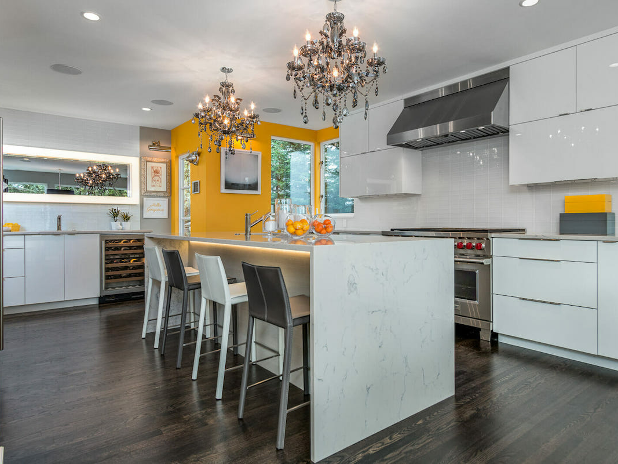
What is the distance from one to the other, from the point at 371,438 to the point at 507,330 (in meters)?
1.98

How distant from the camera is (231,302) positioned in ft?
7.99

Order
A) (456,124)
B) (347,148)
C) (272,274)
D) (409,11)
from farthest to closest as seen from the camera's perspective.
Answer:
(347,148)
(456,124)
(409,11)
(272,274)

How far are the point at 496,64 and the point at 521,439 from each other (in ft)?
11.0

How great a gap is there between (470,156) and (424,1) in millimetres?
1991

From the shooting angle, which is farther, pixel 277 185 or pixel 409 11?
pixel 277 185

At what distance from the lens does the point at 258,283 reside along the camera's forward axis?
79.6 inches

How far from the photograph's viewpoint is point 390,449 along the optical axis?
1850mm

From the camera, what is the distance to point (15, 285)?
482 cm

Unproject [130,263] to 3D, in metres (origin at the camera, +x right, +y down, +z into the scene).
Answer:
(-2.49, 0.43, 5.69)

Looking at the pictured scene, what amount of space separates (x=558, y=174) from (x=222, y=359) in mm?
3078

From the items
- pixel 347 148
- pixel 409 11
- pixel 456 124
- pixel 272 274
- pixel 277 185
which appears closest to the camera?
pixel 272 274

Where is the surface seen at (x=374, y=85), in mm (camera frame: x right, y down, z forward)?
(725, -1614, 4410)

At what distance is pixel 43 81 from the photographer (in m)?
4.49

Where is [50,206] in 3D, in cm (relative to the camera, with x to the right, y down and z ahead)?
(-368, -36, 587)

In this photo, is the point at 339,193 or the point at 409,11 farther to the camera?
the point at 339,193

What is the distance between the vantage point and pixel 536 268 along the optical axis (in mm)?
3165

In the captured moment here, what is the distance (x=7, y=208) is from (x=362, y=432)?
19.1 ft

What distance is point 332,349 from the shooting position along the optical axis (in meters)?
1.83

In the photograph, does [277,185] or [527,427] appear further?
[277,185]

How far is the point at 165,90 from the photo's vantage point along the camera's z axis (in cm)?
471

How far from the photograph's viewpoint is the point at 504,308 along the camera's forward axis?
11.1 feet

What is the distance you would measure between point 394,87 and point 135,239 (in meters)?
4.03
